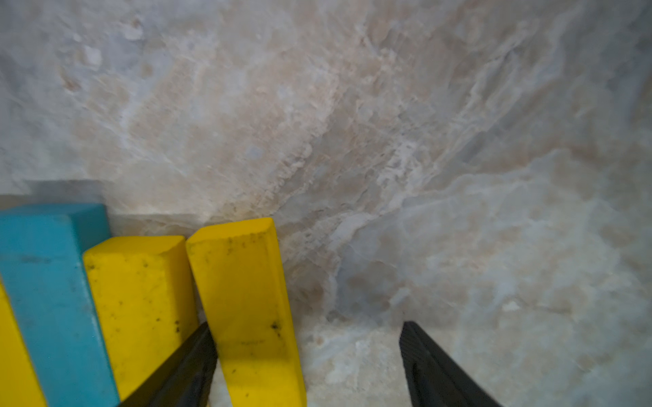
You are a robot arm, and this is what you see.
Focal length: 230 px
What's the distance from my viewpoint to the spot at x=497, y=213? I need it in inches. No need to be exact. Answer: 4
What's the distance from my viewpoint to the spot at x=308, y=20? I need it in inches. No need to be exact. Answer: 3
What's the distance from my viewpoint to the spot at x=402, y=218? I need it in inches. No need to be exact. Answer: 4
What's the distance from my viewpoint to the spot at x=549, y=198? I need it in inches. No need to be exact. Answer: 4
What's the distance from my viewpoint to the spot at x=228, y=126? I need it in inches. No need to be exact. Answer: 3
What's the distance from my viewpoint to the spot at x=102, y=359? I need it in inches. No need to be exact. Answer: 4
